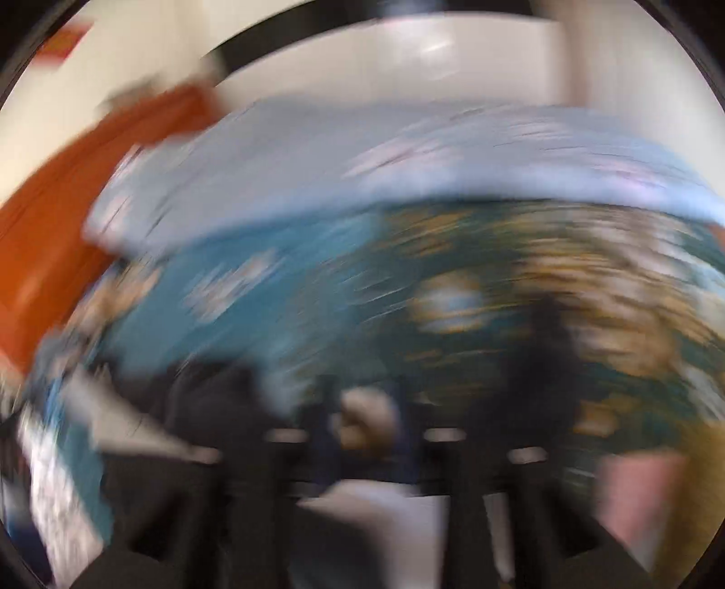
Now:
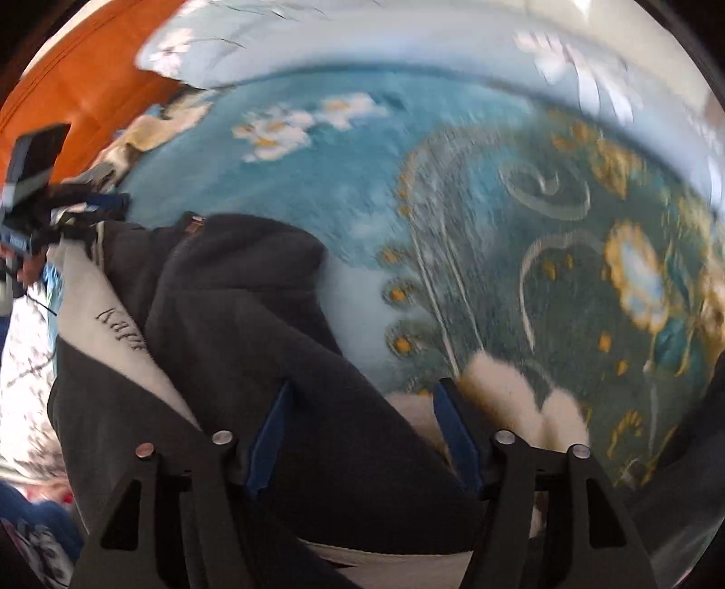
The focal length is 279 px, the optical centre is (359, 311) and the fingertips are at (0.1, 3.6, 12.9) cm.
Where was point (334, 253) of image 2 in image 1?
[264, 365]
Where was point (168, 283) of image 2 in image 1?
[180, 401]
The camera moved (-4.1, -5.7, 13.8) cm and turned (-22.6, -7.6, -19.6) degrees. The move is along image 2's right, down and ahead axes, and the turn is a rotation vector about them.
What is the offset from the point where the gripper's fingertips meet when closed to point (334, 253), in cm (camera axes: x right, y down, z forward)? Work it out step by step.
Same point in image 1: (264, 365)
Lens distortion: too large to triangulate
Depth ≈ 17.4 cm
Right of the camera = (x - centre x) · depth / focal length = (334 - 359) · 17.4 / 279 = -1.6 cm
Down from the camera = (y - centre y) · depth / focal length = (253 - 311) · 17.4 / 279 = -3.6 cm
From the fingertips = (right, down, depth) - fingertips = (-1.6, -3.6, 17.4) - (0.1, 3.6, 12.9) = (-1.7, -7.2, 4.5) cm
If I closed now, would that point be between the fingertips? no
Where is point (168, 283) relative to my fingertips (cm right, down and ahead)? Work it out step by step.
Same point in image 1: (180, 401)
Lens distortion: too large to triangulate
Depth ≈ 14.5 cm
Right of the camera ≈ -12.1 cm
Down from the camera ≈ -1.8 cm
From the fingertips = (right, down, depth) - fingertips = (-12.1, -1.8, 14.5) - (0.1, 3.6, 12.9) = (-12.2, -5.4, 1.6) cm
If I closed now, would that point be between the fingertips? no
